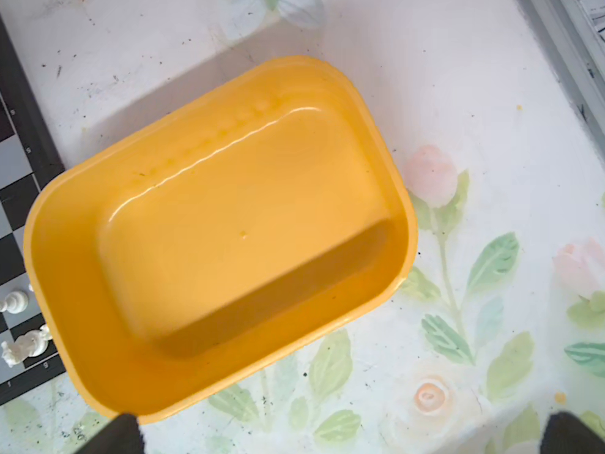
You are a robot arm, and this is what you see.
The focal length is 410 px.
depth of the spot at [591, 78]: 13.2 inches
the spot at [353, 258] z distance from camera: 12.7 inches
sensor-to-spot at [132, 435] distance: 3.7 inches
